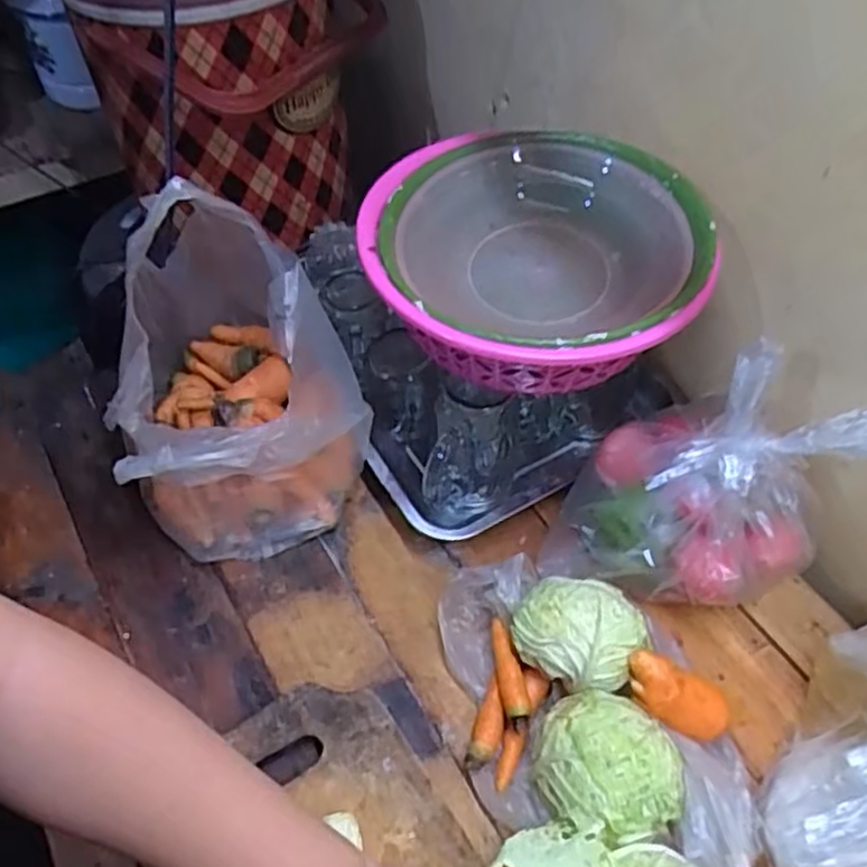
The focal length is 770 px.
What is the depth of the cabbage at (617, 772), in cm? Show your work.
Edge pixels: (532, 765), (683, 765)
Physical size ≈ 9.7 cm
Size in the image = 683 - 532 = 151 px
Distance = focal length · physical size / size in the image = 770 · 9.7 / 151 = 49.5 cm
